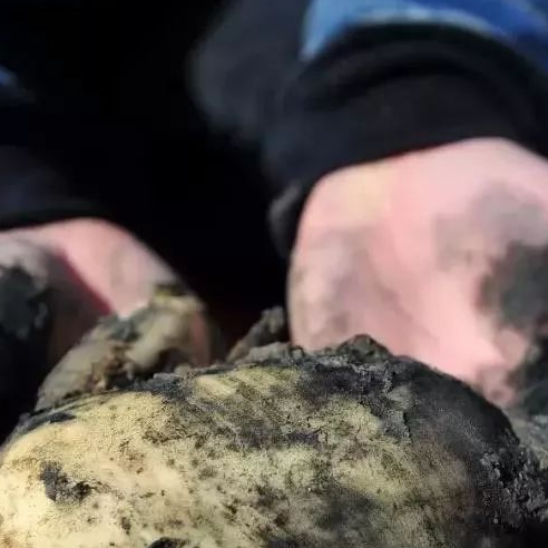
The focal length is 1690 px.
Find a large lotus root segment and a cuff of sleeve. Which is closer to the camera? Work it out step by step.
Large lotus root segment: pixel (260, 510), depth ≈ 38.8 cm
Cuff of sleeve: pixel (404, 106), depth ≈ 54.5 cm
Comparison: 38.8 < 54.5
Answer: large lotus root segment
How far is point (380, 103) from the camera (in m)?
0.550
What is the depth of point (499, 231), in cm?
50.3
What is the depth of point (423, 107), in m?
0.543
